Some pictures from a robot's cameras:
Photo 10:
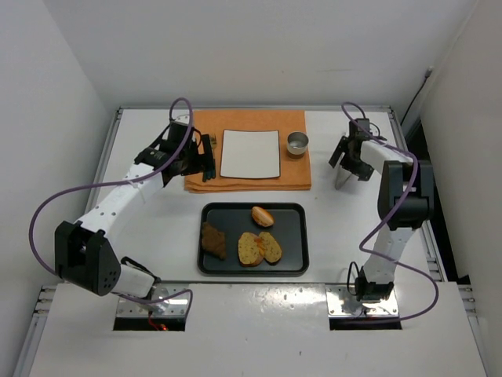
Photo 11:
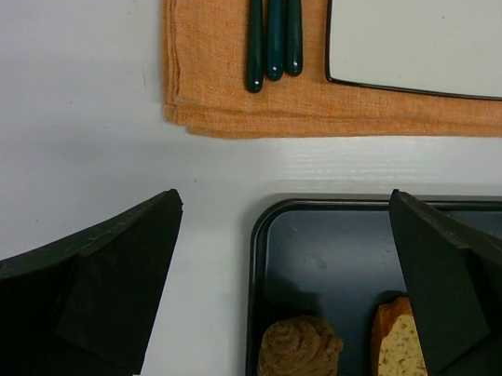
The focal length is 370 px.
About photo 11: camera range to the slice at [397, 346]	0.341 m
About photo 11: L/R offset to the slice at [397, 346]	0.099 m to the right
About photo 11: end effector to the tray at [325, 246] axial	0.071 m
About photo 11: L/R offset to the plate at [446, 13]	0.135 m to the right
